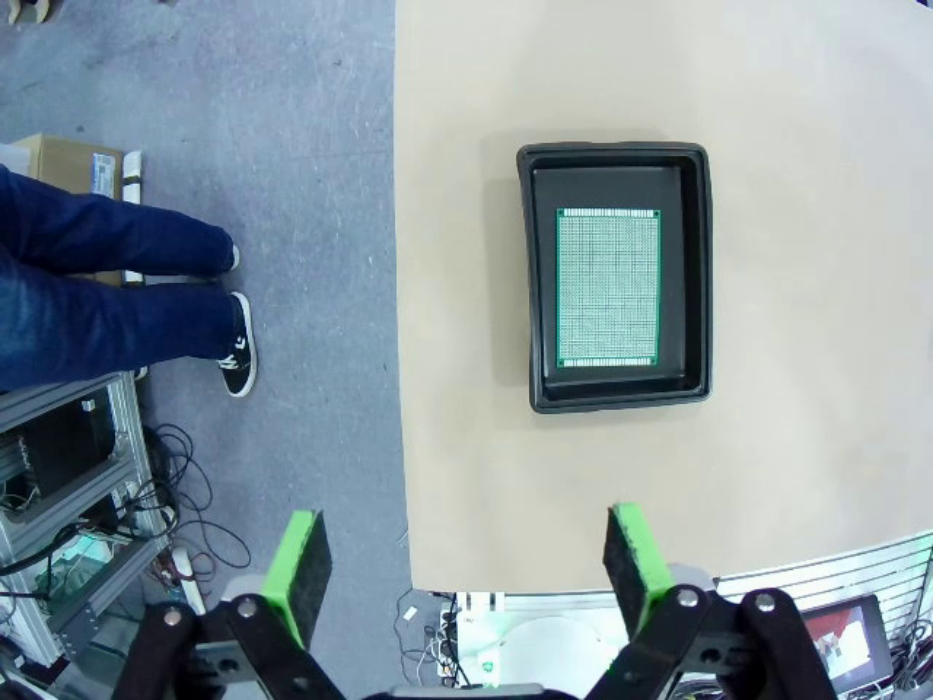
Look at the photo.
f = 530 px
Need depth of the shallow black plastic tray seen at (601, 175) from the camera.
14.3 in from the camera.

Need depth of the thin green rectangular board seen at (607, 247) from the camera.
14.8 in from the camera.

